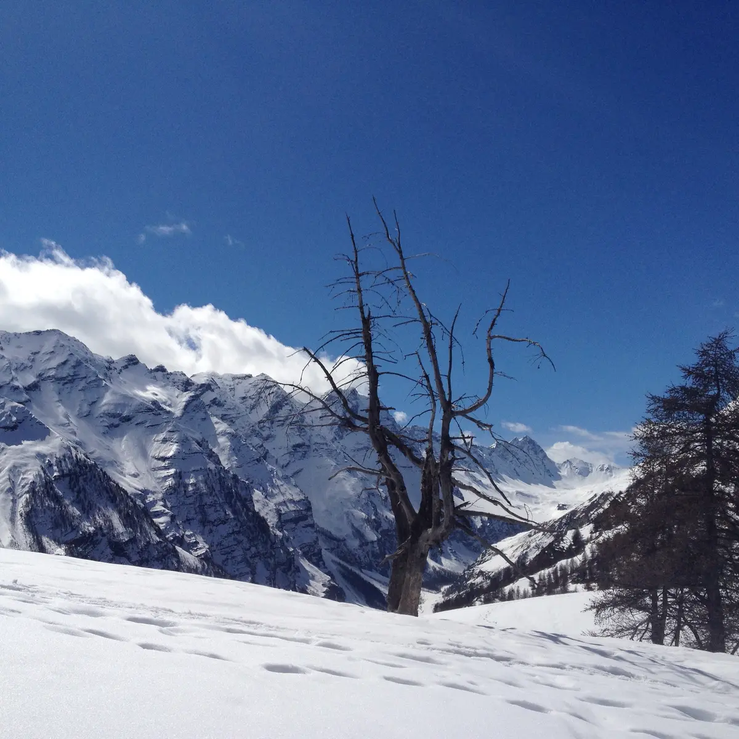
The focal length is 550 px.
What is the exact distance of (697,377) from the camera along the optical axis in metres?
15.2

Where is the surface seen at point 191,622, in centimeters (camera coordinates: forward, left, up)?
(463, 149, -211)

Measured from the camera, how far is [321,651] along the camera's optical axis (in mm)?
4262

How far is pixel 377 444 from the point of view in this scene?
8836mm

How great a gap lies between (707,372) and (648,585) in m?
5.93

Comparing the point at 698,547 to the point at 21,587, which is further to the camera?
the point at 698,547

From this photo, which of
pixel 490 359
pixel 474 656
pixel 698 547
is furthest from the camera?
pixel 698 547

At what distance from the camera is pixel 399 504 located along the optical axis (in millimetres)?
9422

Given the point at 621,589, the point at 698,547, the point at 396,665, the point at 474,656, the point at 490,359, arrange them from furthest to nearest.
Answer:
the point at 621,589, the point at 698,547, the point at 490,359, the point at 474,656, the point at 396,665

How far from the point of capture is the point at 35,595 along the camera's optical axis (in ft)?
15.6

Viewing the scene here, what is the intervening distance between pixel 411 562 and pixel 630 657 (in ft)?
10.9

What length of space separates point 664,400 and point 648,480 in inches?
90.9

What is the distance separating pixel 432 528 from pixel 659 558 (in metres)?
8.95

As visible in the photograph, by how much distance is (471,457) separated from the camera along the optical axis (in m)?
8.09

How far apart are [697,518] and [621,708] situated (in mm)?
11242

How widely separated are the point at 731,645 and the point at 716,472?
7.72m

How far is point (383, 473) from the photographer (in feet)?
29.9

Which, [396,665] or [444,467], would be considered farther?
[444,467]

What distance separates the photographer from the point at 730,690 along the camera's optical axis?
5.52 meters

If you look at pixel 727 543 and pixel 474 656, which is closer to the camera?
pixel 474 656

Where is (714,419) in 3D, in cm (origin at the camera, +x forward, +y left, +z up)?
(1438, -896, -129)

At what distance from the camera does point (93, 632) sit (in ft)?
12.5

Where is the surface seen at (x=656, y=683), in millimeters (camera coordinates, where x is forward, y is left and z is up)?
(5250, -2716, -2978)
